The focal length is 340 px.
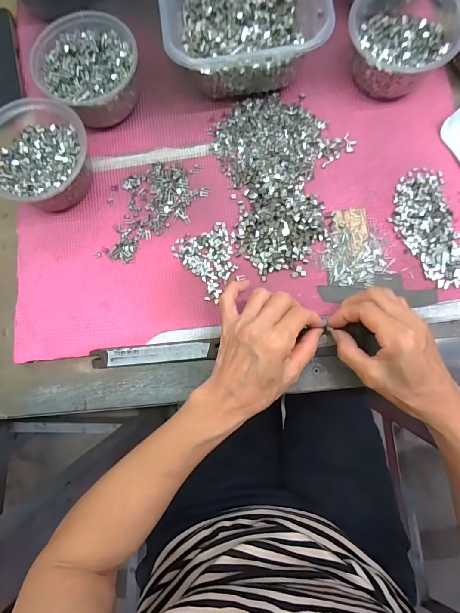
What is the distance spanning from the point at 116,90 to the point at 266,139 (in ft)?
0.564

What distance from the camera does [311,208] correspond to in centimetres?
38.5

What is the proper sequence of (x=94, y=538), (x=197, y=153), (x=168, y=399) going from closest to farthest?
(x=94, y=538)
(x=168, y=399)
(x=197, y=153)

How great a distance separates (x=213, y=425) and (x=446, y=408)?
7.73 inches

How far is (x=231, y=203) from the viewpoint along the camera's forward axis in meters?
0.400

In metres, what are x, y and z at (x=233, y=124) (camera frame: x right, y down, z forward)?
(0.003, -0.215, 0.415)

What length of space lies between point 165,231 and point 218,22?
27.0cm

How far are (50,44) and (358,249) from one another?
416 mm

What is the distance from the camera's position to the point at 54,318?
14.87 inches

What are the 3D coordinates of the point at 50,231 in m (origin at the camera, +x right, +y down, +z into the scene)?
(-0.212, -0.088, 0.404)

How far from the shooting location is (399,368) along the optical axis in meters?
0.283

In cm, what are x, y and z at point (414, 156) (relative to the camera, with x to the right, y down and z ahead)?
(21.1, -17.1, 40.2)

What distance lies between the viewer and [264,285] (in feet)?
1.240

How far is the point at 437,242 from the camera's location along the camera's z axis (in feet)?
1.219

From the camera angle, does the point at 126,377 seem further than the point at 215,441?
Yes

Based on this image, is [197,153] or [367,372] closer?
[367,372]

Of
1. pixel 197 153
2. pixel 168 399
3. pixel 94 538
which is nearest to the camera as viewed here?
pixel 94 538

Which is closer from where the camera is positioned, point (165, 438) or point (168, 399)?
point (165, 438)

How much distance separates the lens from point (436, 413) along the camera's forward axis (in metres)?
0.281

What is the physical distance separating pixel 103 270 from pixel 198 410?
0.198 metres

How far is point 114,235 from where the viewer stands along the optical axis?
396 millimetres

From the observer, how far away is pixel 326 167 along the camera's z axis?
403mm

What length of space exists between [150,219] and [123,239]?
0.039m
